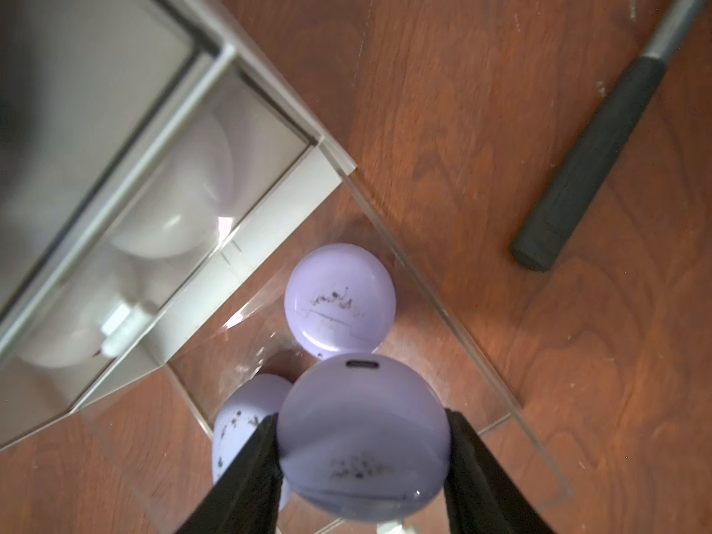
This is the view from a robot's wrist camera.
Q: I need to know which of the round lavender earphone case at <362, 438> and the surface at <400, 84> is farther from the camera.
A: the surface at <400, 84>
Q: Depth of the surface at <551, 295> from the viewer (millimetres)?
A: 131 millimetres
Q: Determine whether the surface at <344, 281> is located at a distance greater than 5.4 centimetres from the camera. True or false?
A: true
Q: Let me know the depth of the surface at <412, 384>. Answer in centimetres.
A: 7.9 centimetres
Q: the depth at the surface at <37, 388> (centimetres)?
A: 10.8 centimetres
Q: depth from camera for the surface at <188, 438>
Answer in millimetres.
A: 177 millimetres
